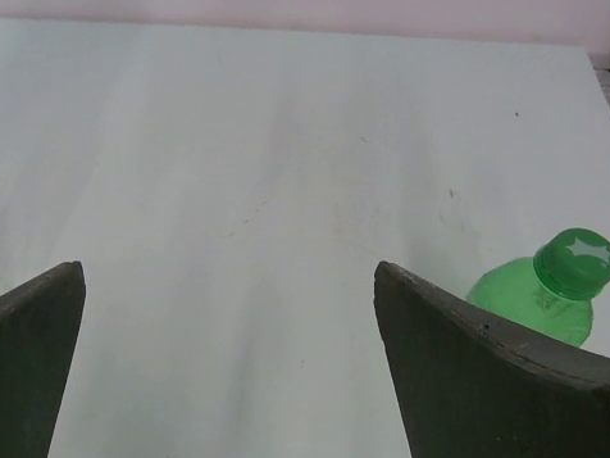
the green cap at (579,261) physical width: 33 mm
the green cap at (579,261) distance from lens: 233 mm
the green bottle at (542,293) distance from viewpoint: 255 mm
